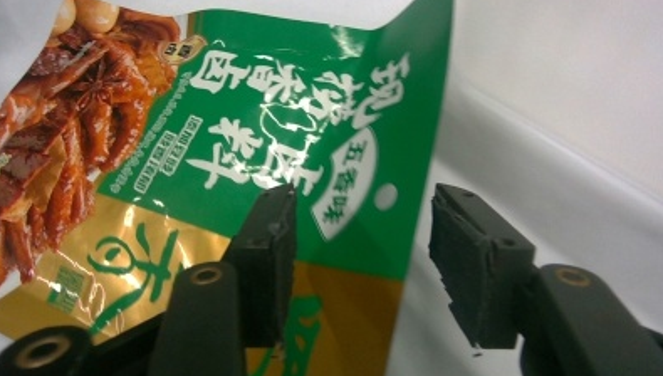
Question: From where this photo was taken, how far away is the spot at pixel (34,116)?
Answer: 17.1 cm

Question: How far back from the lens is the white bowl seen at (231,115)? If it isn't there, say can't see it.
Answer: can't see it

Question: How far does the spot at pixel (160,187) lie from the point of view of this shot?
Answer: 13.8 cm

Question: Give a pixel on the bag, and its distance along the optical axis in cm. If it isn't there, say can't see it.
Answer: (255,143), 14.0 cm

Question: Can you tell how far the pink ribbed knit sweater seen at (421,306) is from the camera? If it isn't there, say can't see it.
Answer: can't see it

